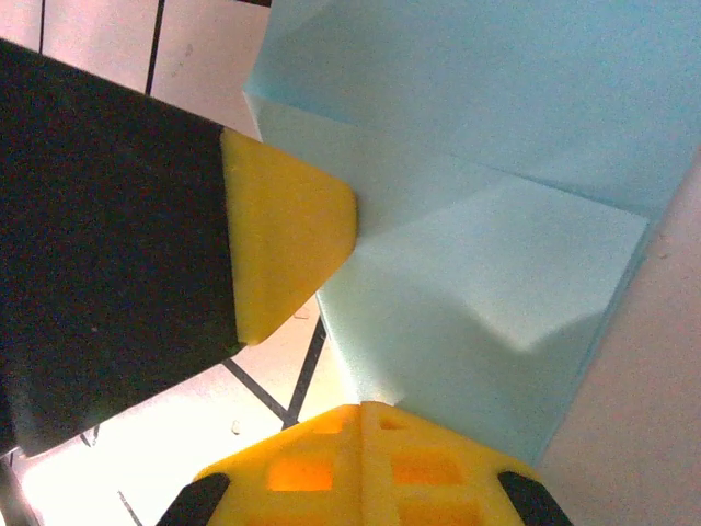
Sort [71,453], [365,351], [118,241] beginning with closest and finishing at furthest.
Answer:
[118,241], [365,351], [71,453]

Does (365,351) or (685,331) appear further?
(365,351)

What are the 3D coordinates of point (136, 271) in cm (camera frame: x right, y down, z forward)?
(-3.0, 0.0, 6.1)

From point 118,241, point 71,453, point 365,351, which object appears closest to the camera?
point 118,241

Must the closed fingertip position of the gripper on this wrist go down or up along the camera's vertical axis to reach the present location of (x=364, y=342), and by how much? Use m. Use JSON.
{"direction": "up", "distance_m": 0.017}

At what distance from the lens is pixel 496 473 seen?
62 mm

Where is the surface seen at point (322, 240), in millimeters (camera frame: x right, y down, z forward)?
(-5, -5, 86)

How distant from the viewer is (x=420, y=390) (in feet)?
0.30

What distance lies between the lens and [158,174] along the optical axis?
0.197 ft

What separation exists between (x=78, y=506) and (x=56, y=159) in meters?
0.24

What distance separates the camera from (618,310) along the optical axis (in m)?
0.07

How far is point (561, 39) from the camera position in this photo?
0.232 feet

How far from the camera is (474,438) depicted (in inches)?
3.37

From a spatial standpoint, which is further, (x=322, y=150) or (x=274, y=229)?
(x=322, y=150)

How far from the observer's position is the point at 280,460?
70mm

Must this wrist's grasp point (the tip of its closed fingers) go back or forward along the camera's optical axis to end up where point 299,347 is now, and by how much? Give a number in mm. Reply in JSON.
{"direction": "forward", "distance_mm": 20}

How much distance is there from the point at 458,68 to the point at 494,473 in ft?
0.23

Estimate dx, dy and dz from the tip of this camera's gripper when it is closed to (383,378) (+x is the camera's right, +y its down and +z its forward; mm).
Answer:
(6, -9, 5)

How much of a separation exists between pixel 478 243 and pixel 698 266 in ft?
0.11

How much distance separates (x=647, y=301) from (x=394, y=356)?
4.9cm

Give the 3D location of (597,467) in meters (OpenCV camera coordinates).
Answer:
(0.042, 0.034, 0.073)

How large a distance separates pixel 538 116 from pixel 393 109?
1.17 inches

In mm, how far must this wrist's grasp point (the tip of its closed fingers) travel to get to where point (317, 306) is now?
31

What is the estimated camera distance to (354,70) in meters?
0.10

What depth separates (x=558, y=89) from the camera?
0.07 meters

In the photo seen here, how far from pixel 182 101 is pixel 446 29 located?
90mm

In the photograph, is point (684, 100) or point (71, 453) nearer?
point (684, 100)
